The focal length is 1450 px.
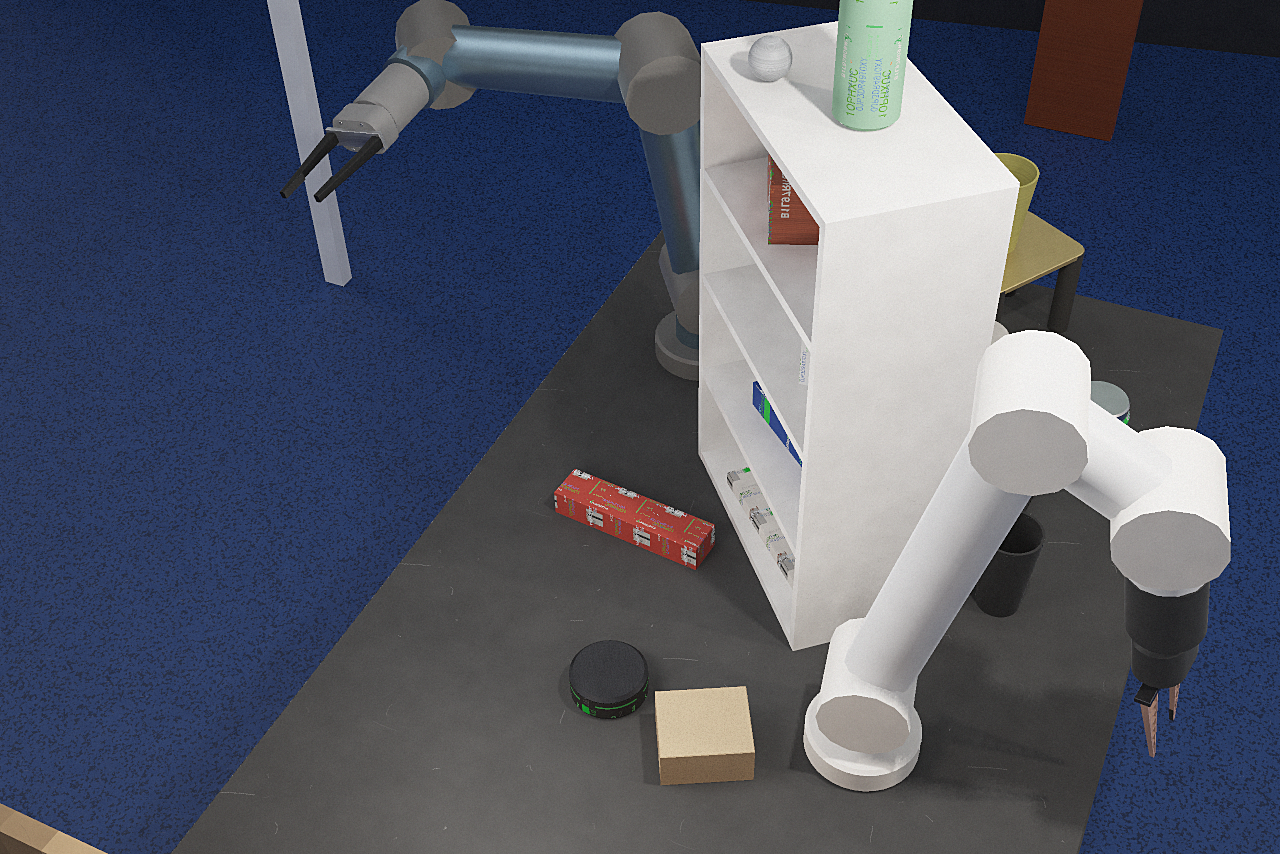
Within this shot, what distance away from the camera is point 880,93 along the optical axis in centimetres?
130.1

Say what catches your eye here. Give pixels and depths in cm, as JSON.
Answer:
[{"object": "box", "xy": [635, 518], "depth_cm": 171.6}]

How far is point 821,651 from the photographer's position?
1608mm

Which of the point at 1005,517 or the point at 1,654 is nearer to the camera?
the point at 1005,517

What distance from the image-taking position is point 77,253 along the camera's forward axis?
3.574 metres

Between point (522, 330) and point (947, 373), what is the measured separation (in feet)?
6.592

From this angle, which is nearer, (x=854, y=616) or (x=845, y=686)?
(x=845, y=686)

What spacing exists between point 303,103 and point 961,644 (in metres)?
2.078

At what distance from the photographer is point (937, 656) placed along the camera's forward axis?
1599mm

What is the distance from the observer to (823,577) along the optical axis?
5.048 ft

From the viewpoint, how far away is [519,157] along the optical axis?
3.855m

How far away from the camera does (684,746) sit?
4.791 feet

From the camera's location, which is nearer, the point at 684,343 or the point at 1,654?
the point at 684,343

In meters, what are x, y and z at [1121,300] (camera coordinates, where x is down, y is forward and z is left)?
(-0.292, 3.343, -1.110)

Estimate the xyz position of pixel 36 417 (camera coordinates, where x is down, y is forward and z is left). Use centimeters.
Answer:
(-2.0, 312.5, 130.0)

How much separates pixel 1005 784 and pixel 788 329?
523 millimetres

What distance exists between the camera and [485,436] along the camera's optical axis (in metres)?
3.049

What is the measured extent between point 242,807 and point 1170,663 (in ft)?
2.989
